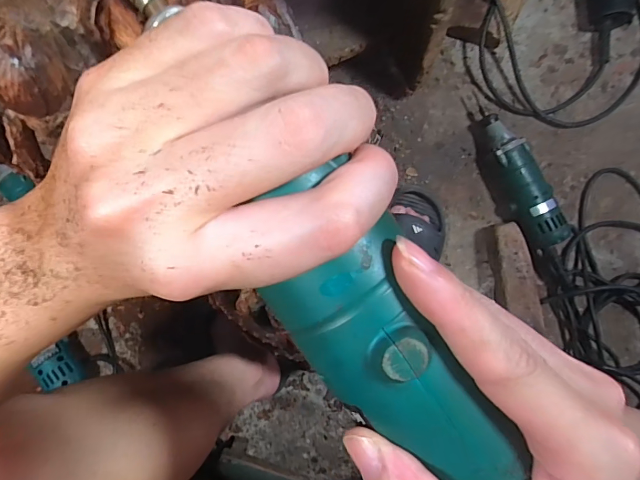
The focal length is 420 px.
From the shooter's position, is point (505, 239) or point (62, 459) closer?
point (62, 459)

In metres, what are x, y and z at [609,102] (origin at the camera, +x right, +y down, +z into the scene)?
(0.425, -0.202, 0.628)

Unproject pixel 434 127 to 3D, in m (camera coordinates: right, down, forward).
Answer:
(0.168, -0.166, 0.619)

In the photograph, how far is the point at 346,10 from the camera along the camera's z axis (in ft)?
1.799

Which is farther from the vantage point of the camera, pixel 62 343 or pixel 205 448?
pixel 62 343

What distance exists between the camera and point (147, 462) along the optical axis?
0.788 feet

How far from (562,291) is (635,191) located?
184 millimetres

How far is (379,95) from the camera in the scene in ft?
2.061

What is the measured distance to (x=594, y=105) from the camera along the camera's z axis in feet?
2.038

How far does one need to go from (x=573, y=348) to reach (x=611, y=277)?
11.5 centimetres

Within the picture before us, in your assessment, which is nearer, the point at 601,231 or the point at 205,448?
the point at 205,448

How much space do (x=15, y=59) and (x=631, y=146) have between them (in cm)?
75.1

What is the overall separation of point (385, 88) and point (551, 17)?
0.267 m

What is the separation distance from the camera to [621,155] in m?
0.620

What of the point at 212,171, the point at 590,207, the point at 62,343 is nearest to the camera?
the point at 212,171

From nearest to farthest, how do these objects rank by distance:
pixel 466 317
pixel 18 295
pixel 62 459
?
pixel 466 317 < pixel 18 295 < pixel 62 459

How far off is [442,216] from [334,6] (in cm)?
32.2

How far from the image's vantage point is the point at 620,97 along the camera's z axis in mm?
625

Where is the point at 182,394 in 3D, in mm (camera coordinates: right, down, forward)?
(-108, 121, 323)

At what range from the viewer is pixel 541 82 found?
0.631 meters

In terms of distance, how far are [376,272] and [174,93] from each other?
0.073m

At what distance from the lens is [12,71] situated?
124mm

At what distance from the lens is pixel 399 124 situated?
0.626 m
